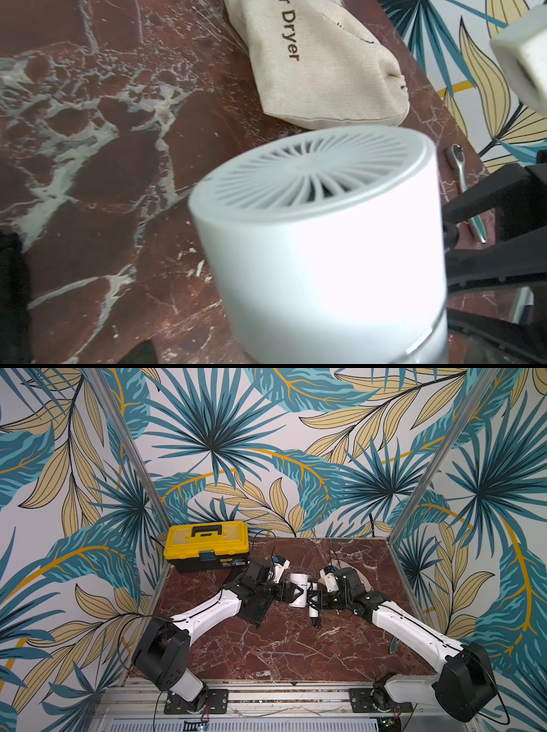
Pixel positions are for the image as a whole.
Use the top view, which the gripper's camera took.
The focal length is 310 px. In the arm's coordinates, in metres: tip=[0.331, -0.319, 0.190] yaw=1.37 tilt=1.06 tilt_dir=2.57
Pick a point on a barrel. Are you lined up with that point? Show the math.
Barrel: at (323, 258)
Going straight down, the gripper lands at: (310, 350)
Offset right in the picture ≈ -0.022 m (measured in the arm's xy plane; from this camera angle, the point appears right of the landing spot)
Offset up in the picture ≈ 0.015 m
Picture right, in the arm's axes = (cos(yaw), sin(yaw)) = (cos(1.37), sin(1.37)) = (0.199, 0.980)
Picture up, in the arm's axes = (-sin(yaw), cos(yaw)) = (-0.980, 0.199)
Move = offset right × picture right + offset up × picture up = -0.022 × (0.199, 0.980) + 0.015 × (-0.980, 0.199) = (-0.019, -0.019) m
Goal = tip + move = (0.331, -0.319) + (-0.019, -0.019) = (0.312, -0.338) m
Length of the move = √((-0.019)² + (-0.019)²) = 0.027 m
Lined up (within 0.02 m)? 0.027 ≥ 0.02, so no
